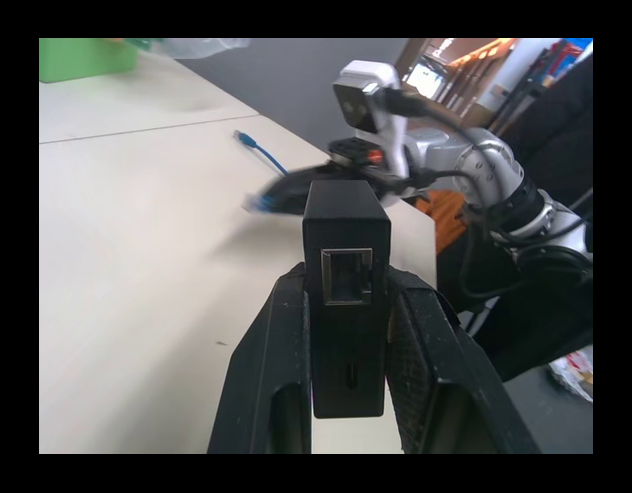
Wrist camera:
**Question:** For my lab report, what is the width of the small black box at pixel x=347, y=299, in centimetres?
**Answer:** 1.8 cm

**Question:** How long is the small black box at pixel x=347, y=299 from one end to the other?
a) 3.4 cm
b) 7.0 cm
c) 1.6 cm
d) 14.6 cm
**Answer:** b) 7.0 cm

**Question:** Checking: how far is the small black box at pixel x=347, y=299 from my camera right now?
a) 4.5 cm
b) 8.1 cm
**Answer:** b) 8.1 cm

